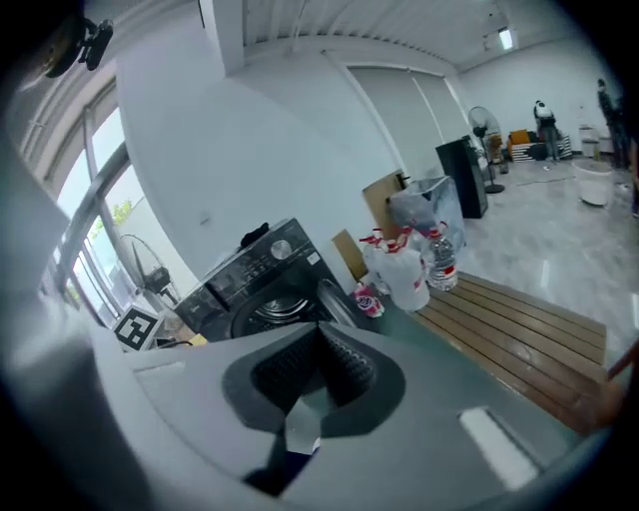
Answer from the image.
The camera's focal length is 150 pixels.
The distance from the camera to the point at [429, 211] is 1.026 m.
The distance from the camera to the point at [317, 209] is 1.297 m.
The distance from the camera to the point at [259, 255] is 0.481 m.
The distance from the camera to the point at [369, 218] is 1.471 m.
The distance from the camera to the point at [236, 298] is 0.475 m.
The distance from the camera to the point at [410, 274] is 0.828 m.
